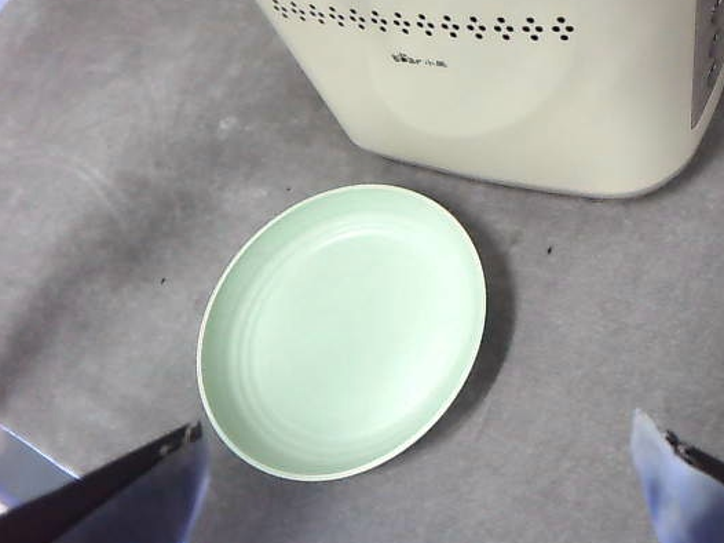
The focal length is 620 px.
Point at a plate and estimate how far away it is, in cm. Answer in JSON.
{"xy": [342, 330], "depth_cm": 41.1}
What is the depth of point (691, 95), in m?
0.31
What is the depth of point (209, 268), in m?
0.48
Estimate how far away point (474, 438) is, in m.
0.36
